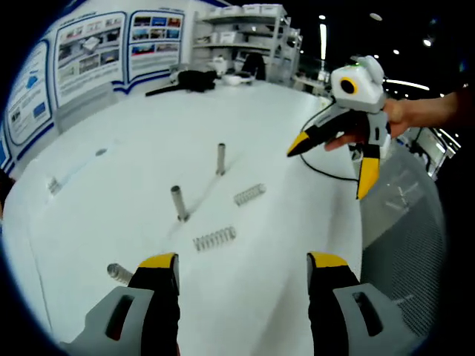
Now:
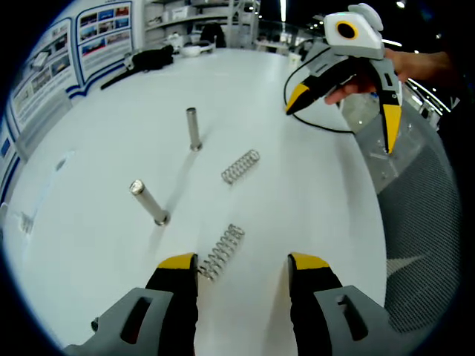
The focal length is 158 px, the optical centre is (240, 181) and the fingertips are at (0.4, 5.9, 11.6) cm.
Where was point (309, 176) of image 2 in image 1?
[301, 211]
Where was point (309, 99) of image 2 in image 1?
[308, 146]
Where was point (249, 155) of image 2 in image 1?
[258, 187]
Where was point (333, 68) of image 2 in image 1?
[334, 119]
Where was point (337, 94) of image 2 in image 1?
[334, 143]
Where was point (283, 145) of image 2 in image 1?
[287, 184]
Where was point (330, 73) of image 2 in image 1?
[331, 123]
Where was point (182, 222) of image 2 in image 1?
[197, 224]
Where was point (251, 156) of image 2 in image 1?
[259, 188]
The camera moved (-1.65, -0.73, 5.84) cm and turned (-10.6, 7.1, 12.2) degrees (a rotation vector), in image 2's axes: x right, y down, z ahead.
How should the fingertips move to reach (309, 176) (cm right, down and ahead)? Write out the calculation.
Same point in image 1: (301, 211)
Lens distortion: small
Corrected for the turn = (301, 211) rotated by (10.6, -7.1, -12.2) degrees = (281, 170)
Shift in x = 281 - 309 = -28 px
Pixels from centre = 281 - 240 = 41 px
Depth = (focal length * move right - pixels from centre * move ahead) / shift = (158 * (-1.65) - 41 * 5.84) / (-28) = (-260.7 - 239.44) / (-28) = -500.14 / (-28) = 17.9 cm
Right of the camera: about 8.4 cm
Down from the camera: about -0.6 cm
From the fingertips = (right, down, depth) - fingertips = (8.4, -0.6, 17.9) - (0.4, 5.9, 11.6) = (8.0, -6.5, 6.3) cm
Would closing now pinch that exact spot? no
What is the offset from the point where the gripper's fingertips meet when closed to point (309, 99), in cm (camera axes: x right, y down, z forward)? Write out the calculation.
Same point in image 1: (308, 146)
Lens distortion: too large to triangulate
Estimated depth: about 17.0 cm
Right of the camera: about 8.9 cm
Down from the camera: about -10.6 cm
From the fingertips = (right, down, depth) - fingertips = (8.9, -10.6, 17.0) - (0.4, 5.9, 11.6) = (8.5, -16.5, 5.4) cm
Would closing now pinch that exact spot? no
